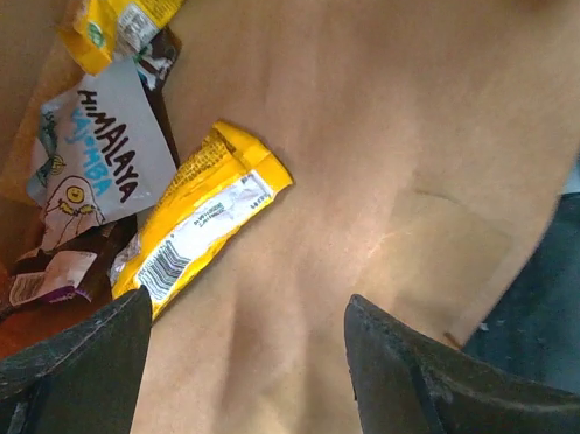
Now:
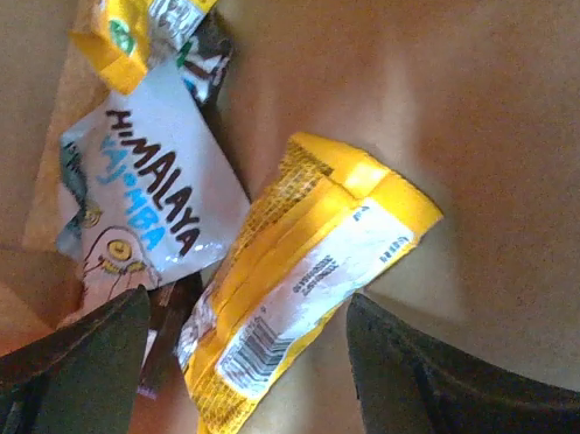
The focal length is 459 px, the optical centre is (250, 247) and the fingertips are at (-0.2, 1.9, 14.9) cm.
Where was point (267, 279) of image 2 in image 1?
[178, 216]
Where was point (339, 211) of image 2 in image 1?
[233, 175]
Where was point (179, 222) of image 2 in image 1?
[122, 176]
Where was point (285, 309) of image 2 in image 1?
[186, 236]
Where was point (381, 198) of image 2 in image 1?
[260, 170]
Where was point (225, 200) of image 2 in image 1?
[158, 162]
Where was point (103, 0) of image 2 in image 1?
[85, 8]
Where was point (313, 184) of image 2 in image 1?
[220, 157]
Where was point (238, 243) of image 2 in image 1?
[165, 193]
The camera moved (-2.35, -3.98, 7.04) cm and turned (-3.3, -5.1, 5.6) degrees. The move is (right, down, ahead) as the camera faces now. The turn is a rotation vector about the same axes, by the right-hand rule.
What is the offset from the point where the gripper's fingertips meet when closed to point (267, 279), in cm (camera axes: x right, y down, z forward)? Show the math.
Match in image 1: (178, 216)
Lens distortion: small
Corrected for the turn = (178, 216) rotated by (3.3, 5.1, -5.6) degrees = (215, 195)
Parallax in y = 195 − 279 = -84 px
Pixels from centre = 195 − 247 = -52 px
Depth = (focal length × move down − pixels from centre × move ahead) ÷ parallax = (459 × (-3.98) − (-52) × 7.04) ÷ (-84) = (-1826.82 − (-366.08)) ÷ (-84) = -1460.74 ÷ (-84) = 17.4 cm
Right of the camera = (x − centre x) × depth ÷ focal length = (267 − 250) × 17.4 ÷ 459 = 0.6 cm
Down from the camera = (y − centre y) × depth ÷ focal length = (279 − 247) × 17.4 ÷ 459 = 1.2 cm
From the fingertips = (right, down, depth) − fingertips = (0.6, 1.2, 17.4) − (-0.2, 1.9, 14.9) = (0.8, -0.7, 2.5) cm
Is that point where the fingertips would close? no
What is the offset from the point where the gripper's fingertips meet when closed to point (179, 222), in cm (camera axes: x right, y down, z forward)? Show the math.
Match in image 1: (122, 176)
Lens distortion: small
Corrected for the turn = (122, 176) rotated by (3.3, 5.1, -5.6) degrees = (157, 161)
Parallax in y = 161 − 222 = -61 px
Pixels from centre = 161 − 247 = -86 px
Depth = (focal length × move down − pixels from centre × move ahead) ÷ parallax = (459 × (-3.98) − (-86) × 7.04) ÷ (-61) = (-1826.82 − (-605.44)) ÷ (-61) = -1221.38 ÷ (-61) = 20.0 cm
Right of the camera = (x − centre x) × depth ÷ focal length = (179 − 250) × 20.0 ÷ 459 = -3.1 cm
Down from the camera = (y − centre y) × depth ÷ focal length = (222 − 247) × 20.0 ÷ 459 = -1.1 cm
From the fingertips = (right, down, depth) − fingertips = (-3.1, -1.1, 20.0) − (-0.2, 1.9, 14.9) = (-2.9, -3.0, 5.1) cm
Is that point where the fingertips would close? no
